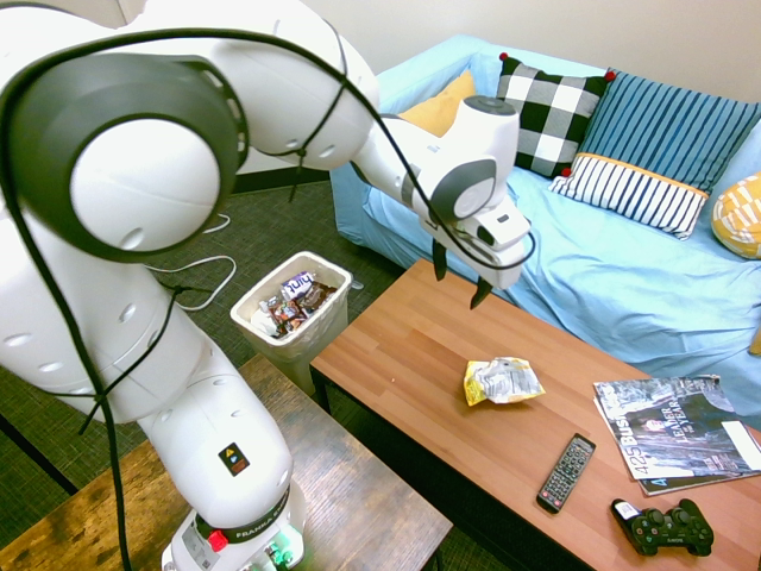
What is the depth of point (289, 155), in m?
0.378
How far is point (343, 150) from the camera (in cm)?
38.0
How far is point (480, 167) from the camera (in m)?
0.549
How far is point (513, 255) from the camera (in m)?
0.654
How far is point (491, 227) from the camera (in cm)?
63.6
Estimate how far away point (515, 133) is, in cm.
57.7
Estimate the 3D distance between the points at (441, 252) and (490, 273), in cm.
12.6
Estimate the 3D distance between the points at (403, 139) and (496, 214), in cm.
17.3
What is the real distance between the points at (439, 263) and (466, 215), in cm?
24.9
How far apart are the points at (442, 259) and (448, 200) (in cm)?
26.8
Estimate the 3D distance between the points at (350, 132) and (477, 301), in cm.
46.8
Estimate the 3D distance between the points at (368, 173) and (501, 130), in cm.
17.5
